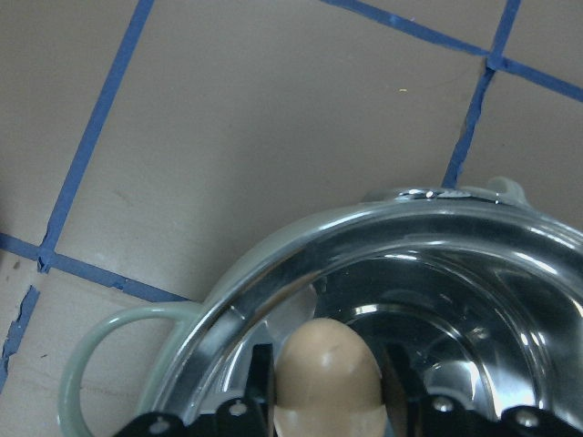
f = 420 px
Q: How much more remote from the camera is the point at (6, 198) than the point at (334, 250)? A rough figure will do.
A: 0.11 meters.
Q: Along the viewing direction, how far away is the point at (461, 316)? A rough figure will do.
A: 0.24 meters.
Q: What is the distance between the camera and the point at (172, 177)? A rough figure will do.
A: 0.29 meters.
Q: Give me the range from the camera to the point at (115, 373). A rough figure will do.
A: 0.28 meters.
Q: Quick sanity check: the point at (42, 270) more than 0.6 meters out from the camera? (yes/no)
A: No.
